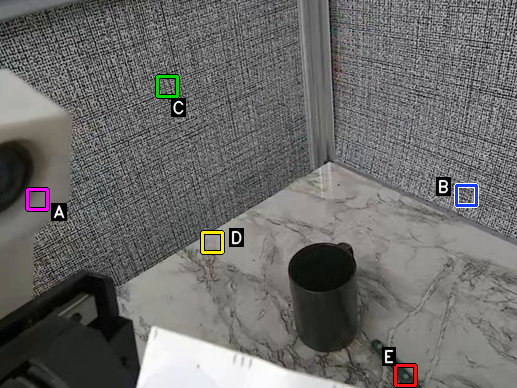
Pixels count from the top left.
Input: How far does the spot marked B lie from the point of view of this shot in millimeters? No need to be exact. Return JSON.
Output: {"answer_mm": 700}
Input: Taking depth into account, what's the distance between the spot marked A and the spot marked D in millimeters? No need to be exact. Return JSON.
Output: {"answer_mm": 653}
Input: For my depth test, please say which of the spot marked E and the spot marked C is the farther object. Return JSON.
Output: {"answer": "spot marked C"}
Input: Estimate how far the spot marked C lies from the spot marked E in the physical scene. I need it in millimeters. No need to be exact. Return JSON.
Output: {"answer_mm": 533}
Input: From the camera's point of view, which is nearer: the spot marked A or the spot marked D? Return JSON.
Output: {"answer": "spot marked A"}
